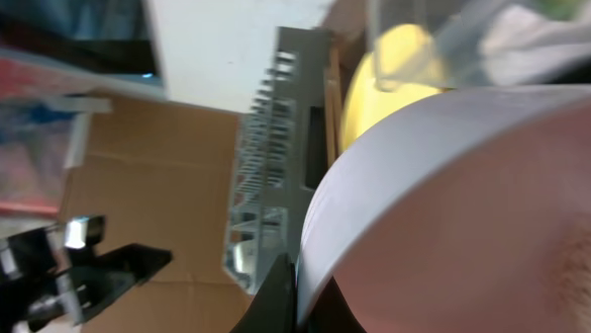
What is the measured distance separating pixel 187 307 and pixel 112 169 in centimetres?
50.8

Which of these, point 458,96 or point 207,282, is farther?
point 207,282

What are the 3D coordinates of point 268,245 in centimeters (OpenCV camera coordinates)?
(-4.3, 12.3, 51.4)

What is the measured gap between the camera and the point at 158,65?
956 mm

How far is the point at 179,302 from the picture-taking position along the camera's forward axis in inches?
41.50

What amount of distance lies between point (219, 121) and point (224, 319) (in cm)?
68.0

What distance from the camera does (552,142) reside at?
10.3 cm

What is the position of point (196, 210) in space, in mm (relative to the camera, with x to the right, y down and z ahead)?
(-338, 148, 1123)

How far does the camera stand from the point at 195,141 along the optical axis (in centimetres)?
116.7

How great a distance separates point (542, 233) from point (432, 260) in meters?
0.041

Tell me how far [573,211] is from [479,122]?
0.083m

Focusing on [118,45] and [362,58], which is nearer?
[362,58]

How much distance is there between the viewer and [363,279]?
126 mm

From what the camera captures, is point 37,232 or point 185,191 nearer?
point 37,232

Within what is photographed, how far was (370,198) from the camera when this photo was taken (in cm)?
7.3

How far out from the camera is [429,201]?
122 millimetres

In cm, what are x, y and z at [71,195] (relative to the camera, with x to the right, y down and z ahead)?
(-70.1, 9.1, 101.9)

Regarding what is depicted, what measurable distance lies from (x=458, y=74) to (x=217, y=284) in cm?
106.8

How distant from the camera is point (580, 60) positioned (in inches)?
6.34

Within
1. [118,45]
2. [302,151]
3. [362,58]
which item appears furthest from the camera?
[118,45]

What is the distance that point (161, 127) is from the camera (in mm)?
1140

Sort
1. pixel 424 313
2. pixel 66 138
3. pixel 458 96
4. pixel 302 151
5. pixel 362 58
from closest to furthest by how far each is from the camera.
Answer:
pixel 458 96 < pixel 424 313 < pixel 362 58 < pixel 302 151 < pixel 66 138

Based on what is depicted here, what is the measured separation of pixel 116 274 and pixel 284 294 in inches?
16.38
